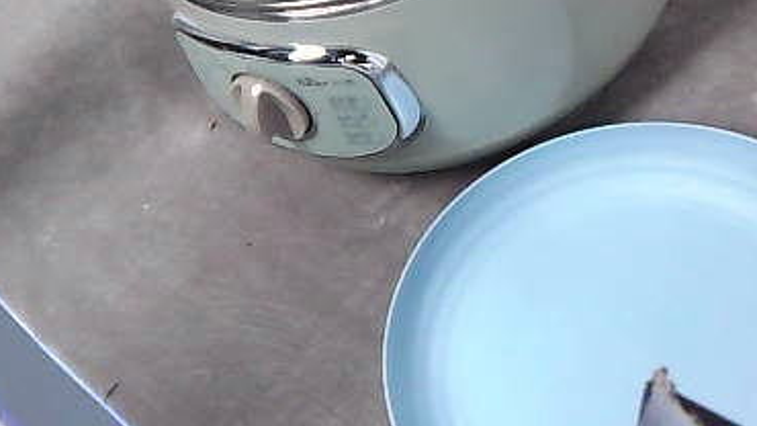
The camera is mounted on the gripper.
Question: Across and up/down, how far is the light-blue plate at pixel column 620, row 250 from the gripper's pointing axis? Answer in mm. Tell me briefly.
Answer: You'd move 130 millimetres right and 82 millimetres down.

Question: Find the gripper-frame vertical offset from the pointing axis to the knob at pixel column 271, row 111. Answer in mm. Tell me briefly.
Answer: Move the gripper 26 millimetres down.

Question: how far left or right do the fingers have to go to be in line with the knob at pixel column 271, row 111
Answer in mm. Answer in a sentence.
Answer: The lateral shift required before the jaws line up with the knob at pixel column 271, row 111 is 21 millimetres left.

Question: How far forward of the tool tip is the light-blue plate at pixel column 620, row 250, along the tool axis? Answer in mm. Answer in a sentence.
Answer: The along-axis distance from the fingertips to the light-blue plate at pixel column 620, row 250 works out to 252 millimetres.

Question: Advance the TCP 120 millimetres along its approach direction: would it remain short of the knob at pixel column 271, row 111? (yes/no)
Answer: Yes

